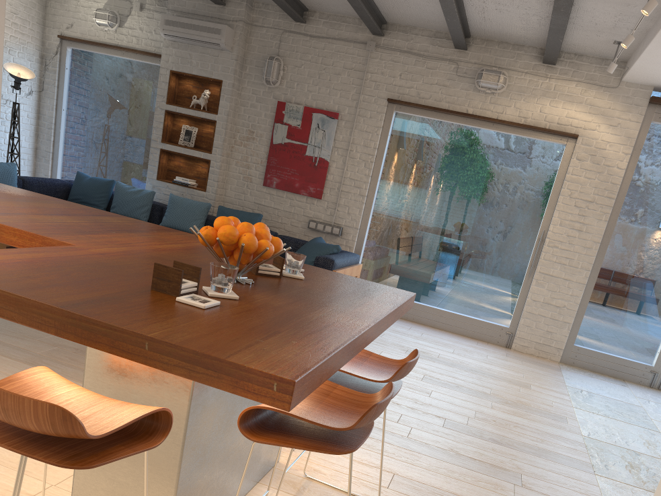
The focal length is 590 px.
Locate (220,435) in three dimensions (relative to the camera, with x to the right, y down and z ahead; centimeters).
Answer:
(-38, 64, 195)

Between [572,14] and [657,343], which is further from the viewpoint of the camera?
[657,343]

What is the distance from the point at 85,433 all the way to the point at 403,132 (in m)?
6.00

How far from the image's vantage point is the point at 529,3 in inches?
206

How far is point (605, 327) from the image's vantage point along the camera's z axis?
20.6ft

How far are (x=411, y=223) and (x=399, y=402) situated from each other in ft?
10.6

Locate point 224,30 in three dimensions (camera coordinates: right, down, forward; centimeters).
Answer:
(-114, -230, 690)

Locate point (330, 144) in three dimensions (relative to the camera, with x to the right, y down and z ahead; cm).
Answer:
(0, -114, 696)

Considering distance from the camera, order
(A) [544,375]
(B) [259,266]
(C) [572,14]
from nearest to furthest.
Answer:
(B) [259,266] < (C) [572,14] < (A) [544,375]

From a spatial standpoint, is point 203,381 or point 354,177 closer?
point 203,381

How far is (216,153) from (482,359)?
12.7 feet

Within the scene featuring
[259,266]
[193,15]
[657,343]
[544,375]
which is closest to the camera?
[259,266]

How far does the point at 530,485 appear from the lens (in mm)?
3041

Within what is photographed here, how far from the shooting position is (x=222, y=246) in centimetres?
208

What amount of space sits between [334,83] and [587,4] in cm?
279

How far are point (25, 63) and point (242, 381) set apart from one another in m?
7.88

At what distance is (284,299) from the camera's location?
6.68 feet

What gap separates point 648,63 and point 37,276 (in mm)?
5403

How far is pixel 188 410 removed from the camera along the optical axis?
5.52 feet

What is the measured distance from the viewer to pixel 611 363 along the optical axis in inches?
244

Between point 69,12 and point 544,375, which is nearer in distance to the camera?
point 544,375

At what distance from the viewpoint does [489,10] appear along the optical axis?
563 centimetres

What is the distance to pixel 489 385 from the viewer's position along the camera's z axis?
4826 mm
